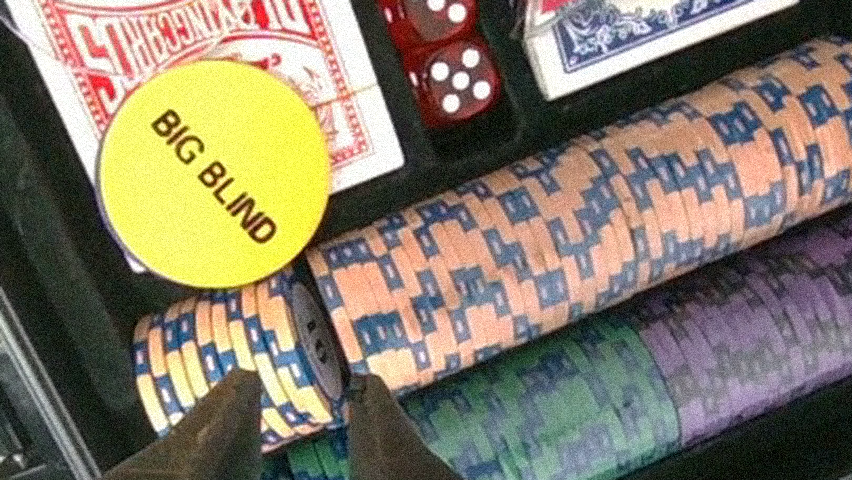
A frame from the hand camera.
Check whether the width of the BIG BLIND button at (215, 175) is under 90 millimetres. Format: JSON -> {"value": true}
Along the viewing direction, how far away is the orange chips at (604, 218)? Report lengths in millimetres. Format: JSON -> {"value_mm": 198}
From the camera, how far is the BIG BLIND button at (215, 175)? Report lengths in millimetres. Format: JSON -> {"value_mm": 190}
